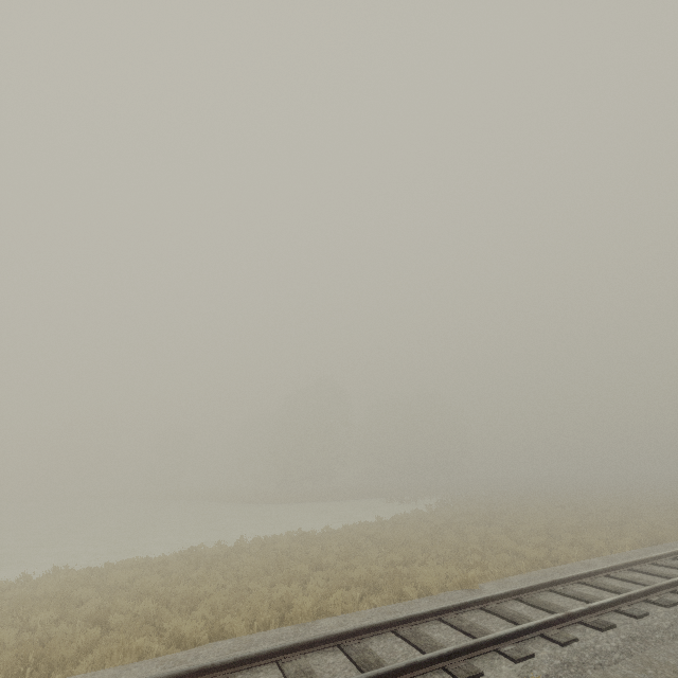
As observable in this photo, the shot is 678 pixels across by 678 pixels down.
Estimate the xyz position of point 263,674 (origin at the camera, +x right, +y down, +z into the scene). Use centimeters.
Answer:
(-129, 570, 577)

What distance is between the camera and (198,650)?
6906 millimetres

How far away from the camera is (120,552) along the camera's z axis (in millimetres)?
20094

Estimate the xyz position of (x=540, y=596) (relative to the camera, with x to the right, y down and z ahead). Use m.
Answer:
(5.14, 6.57, 8.64)

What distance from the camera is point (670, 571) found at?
10.2m

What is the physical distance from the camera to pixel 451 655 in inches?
232

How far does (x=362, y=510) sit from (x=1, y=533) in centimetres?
3222

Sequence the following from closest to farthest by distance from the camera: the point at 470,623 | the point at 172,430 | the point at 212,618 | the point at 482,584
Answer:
the point at 470,623, the point at 212,618, the point at 482,584, the point at 172,430

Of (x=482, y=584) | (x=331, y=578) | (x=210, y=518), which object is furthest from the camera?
(x=210, y=518)

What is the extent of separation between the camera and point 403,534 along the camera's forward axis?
695 inches

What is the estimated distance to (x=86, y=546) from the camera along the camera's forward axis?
22.7m

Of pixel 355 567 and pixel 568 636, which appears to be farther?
pixel 355 567

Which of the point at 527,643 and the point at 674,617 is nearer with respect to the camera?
the point at 527,643

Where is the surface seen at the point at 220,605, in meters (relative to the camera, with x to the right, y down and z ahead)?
(-3.23, 7.29, 9.27)

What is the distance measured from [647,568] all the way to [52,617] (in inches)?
680

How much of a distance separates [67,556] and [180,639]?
1754 centimetres

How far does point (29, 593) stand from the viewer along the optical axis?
11.2 meters

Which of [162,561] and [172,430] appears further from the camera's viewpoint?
[172,430]

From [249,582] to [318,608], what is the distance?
3685mm

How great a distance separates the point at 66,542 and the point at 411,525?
80.0 ft

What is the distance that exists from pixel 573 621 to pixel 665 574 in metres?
5.30
